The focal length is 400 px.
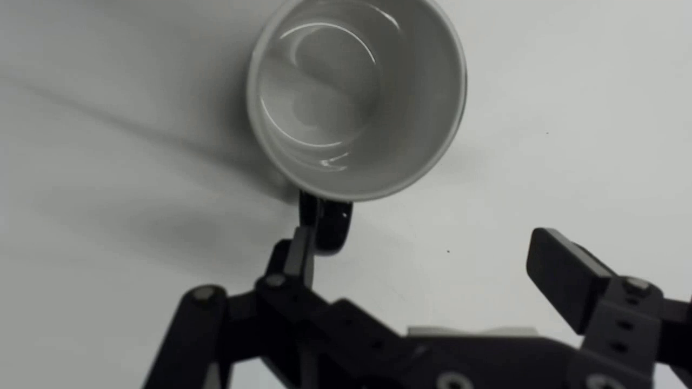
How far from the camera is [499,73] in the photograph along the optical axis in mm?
263

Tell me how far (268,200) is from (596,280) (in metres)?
0.182

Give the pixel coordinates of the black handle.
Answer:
(333, 227)

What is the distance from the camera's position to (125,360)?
10.38 inches

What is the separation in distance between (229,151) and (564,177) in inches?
9.52

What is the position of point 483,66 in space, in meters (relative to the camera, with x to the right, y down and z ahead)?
(0.088, -0.085, 0.259)

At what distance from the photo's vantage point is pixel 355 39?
232 mm

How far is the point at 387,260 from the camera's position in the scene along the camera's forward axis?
286 mm

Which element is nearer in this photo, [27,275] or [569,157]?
[27,275]

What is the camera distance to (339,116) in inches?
9.55

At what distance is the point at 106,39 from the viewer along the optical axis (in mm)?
207

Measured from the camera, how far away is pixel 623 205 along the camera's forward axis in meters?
0.318

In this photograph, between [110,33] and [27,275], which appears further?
[27,275]

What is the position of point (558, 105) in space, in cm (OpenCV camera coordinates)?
(14.9, -6.3, 27.9)

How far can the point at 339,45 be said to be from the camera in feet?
0.757

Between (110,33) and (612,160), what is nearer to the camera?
(110,33)

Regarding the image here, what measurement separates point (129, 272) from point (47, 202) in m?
0.060
